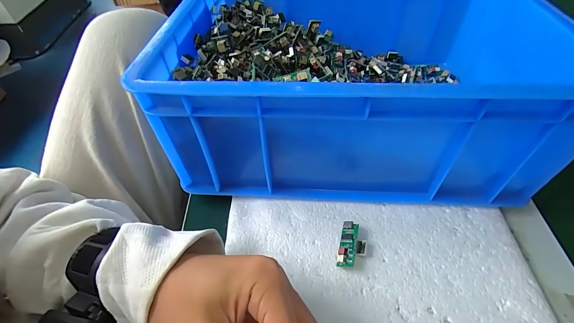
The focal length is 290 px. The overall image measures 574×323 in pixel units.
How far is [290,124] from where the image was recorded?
21.4 cm

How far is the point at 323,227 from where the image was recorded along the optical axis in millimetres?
263

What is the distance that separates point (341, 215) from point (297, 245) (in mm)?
50

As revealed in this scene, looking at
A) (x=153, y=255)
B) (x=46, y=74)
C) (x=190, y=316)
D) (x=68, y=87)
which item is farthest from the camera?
(x=46, y=74)

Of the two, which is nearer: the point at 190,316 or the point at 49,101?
the point at 190,316

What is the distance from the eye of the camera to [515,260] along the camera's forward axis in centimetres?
23.6

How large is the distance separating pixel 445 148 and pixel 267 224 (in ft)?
0.531

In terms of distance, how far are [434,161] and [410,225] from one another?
63mm

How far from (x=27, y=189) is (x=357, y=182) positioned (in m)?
0.304

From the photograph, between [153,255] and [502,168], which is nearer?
[153,255]

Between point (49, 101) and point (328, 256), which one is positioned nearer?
point (328, 256)

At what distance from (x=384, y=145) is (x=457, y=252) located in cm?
11.1

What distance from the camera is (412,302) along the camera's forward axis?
22.1 centimetres

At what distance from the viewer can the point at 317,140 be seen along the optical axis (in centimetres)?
23.3

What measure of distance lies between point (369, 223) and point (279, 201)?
0.085 metres

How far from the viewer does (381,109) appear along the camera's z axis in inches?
7.83

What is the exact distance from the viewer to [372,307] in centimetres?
22.0

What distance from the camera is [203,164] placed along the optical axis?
261 mm

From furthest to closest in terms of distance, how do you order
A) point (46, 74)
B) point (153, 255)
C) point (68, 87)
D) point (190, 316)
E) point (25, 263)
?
1. point (46, 74)
2. point (68, 87)
3. point (25, 263)
4. point (153, 255)
5. point (190, 316)

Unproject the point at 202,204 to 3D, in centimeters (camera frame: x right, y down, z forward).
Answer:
(-8.3, 4.2, 28.5)

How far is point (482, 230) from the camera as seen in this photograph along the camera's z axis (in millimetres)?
253

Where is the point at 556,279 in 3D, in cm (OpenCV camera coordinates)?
(22.3, 9.7, 24.0)

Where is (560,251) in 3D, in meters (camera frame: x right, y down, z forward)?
(0.241, 0.079, 0.256)
